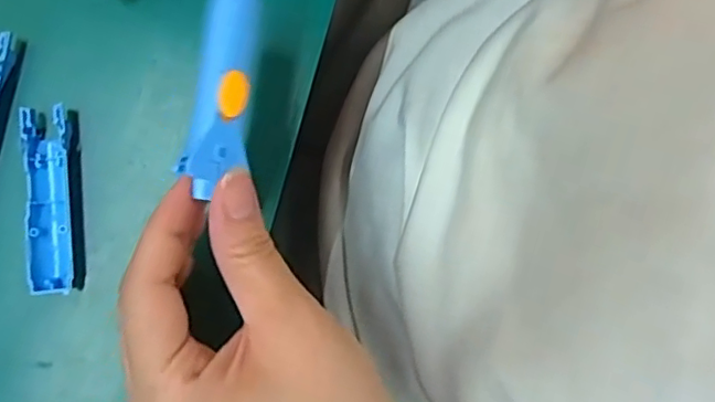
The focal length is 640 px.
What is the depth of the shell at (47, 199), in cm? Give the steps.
Edge pixels: (55, 105), (63, 293)
True span: about 8.1 cm
Span in the image = sqrt((63 - 55)^2 + (293 - 105)^2) = 188 px
Distance from the camera = focal length * true span / span in the image = 640 * 8.1 / 188 = 27.6 cm
